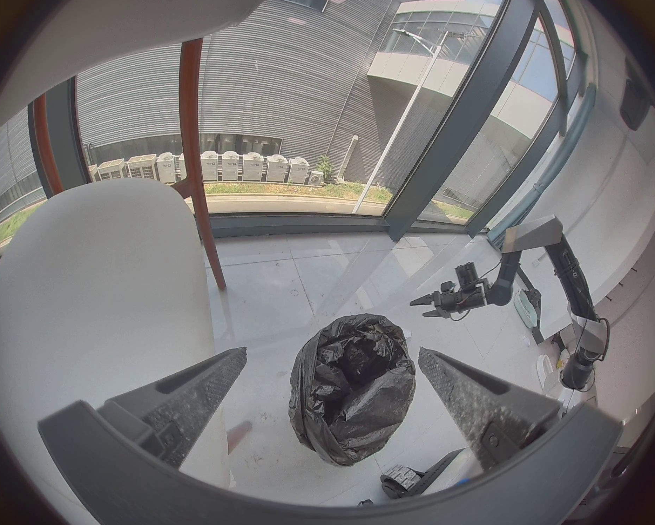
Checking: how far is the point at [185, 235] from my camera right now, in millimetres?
About 149mm from the camera.
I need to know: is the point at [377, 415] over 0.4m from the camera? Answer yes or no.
No.
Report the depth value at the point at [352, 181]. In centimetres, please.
81.9cm, roughly.
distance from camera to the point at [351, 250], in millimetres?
Roughly 884mm.
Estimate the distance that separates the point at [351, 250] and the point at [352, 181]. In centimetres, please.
Looks like 33.0cm.
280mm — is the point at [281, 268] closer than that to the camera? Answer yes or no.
No.
